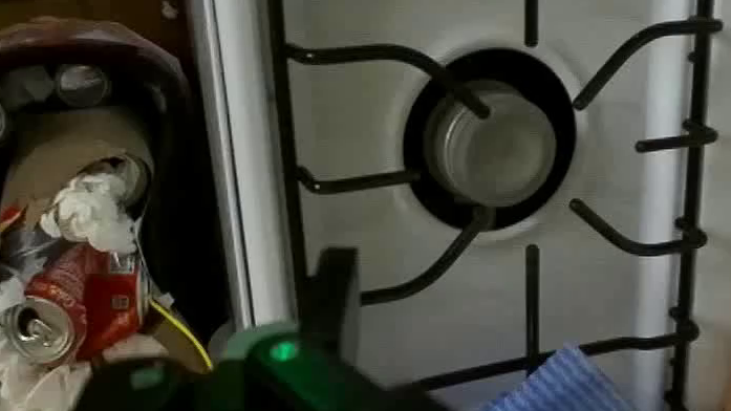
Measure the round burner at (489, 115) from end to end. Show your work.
True size: about 8.2 cm
Edges: (489, 48), (489, 207)
Size in the image = 207 - 48 = 159 px
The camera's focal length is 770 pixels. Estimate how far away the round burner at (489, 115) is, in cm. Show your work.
Depth = focal length * true size / size in the image = 770 * 8.2 / 159 = 39.7 cm
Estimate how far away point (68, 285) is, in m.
0.57
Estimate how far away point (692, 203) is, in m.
0.44
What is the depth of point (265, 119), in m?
0.35
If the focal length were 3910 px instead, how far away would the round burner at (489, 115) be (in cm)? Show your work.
Depth = focal length * true size / size in the image = 3910 * 8.2 / 159 = 201.6 cm
